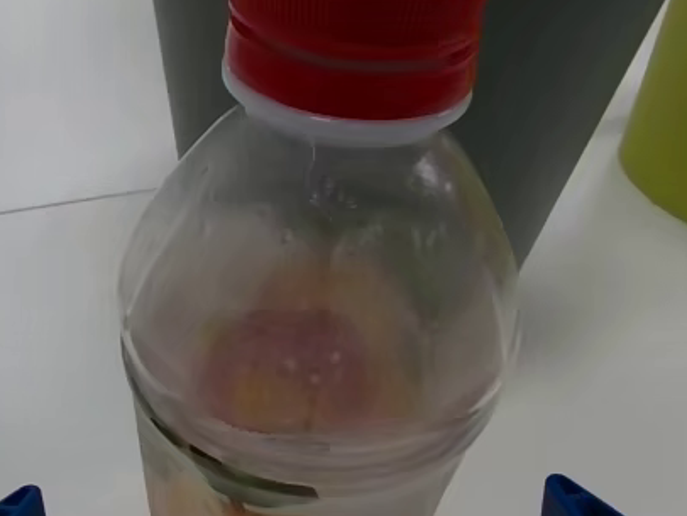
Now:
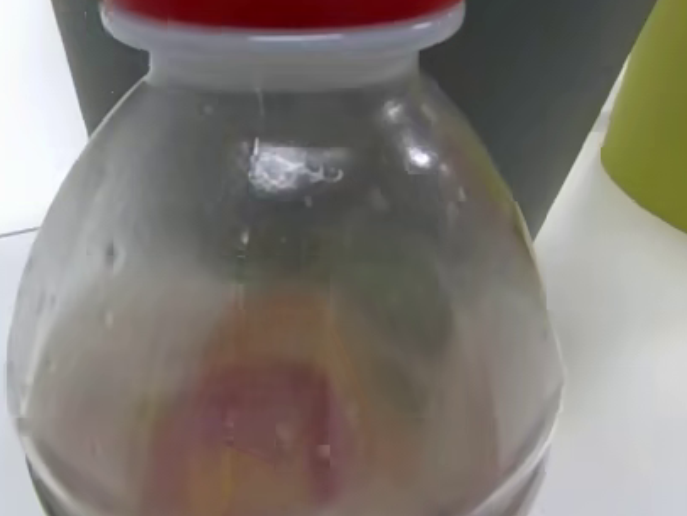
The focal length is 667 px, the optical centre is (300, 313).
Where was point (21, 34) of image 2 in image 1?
[83, 23]
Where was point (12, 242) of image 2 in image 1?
[82, 208]
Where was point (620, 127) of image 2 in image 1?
[635, 129]
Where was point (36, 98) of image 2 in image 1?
[99, 82]
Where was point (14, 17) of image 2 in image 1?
[77, 8]
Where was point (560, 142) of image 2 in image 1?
[570, 130]
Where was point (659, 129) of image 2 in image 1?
[670, 131]
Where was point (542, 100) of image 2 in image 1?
[555, 93]
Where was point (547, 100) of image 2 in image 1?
[559, 93]
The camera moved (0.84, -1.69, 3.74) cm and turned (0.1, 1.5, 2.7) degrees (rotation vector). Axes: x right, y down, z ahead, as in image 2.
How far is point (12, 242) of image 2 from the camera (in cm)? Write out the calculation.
In image 1: (82, 208)
Lens distortion: small
Corrected for the turn = (82, 208) rotated by (-0.1, -1.5, -2.7) degrees = (58, 219)
Parallax in x = 58 - 12 = 46 px
Pixels from centre = 58 - 300 = -242 px
Depth = (focal length × move right - pixels from centre × move ahead) / parallax = (667 × 0.84 - (-242) × 3.74) / 46 = (560.28 - (-905.08)) / 46 = 1465.36 / 46 = 31.9 cm
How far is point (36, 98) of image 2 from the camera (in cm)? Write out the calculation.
In image 1: (99, 82)
Lens distortion: small
Corrected for the turn = (99, 82) rotated by (-0.1, -1.5, -2.7) degrees = (69, 92)
Parallax in x = 69 - 36 = 33 px
Pixels from centre = 69 - 300 = -231 px
Depth = (focal length × move right - pixels from centre × move ahead) / parallax = (667 × 0.84 - (-231) × 3.74) / 33 = (560.28 - (-863.94)) / 33 = 1424.22 / 33 = 43.2 cm
